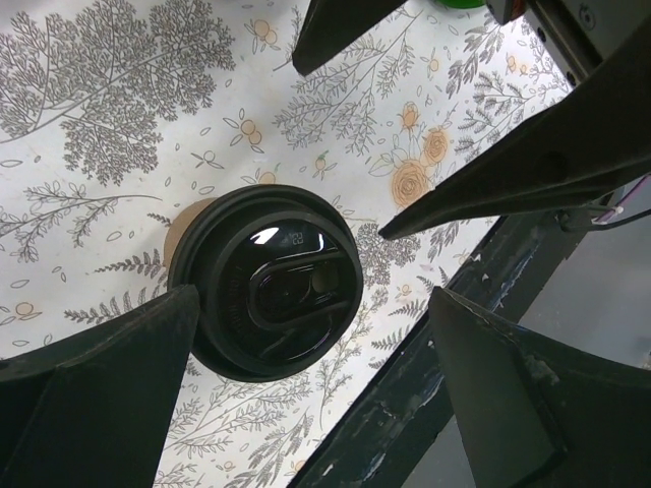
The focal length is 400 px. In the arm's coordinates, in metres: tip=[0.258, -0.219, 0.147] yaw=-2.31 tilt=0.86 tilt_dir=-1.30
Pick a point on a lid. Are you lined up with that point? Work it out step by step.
Lid: pixel (268, 254)
Going straight down, the gripper lands at: (293, 285)
Offset right in the picture: about -0.011 m
Offset up in the picture: about 0.014 m
Picture right, in the arm's axes = (cos(yaw), sin(yaw)) = (cos(-2.31), sin(-2.31)) = (-0.674, -0.739)
Picture up, in the arm's axes = (-sin(yaw), cos(yaw)) = (0.739, -0.674)
Move = offset right * picture right + offset up * picture up = -0.011 * (-0.674, -0.739) + 0.014 * (0.739, -0.674) = (0.018, -0.001) m
New position = tip + move = (0.258, -0.219) + (0.018, -0.001) = (0.276, -0.220) m
Length of the move = sqrt(0.018^2 + (-0.001)^2) = 0.018 m
Lined up (within 0.02 m)? 0.018 < 0.02, so yes
